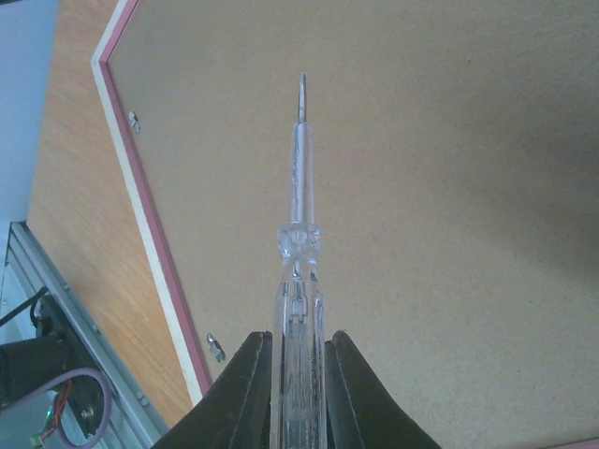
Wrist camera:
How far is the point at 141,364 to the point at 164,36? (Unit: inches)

11.9 inches

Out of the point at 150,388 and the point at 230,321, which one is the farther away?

the point at 150,388

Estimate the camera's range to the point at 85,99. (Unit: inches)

17.2 inches

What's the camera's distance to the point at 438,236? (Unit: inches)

6.6 inches

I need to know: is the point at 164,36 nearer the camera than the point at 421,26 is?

no

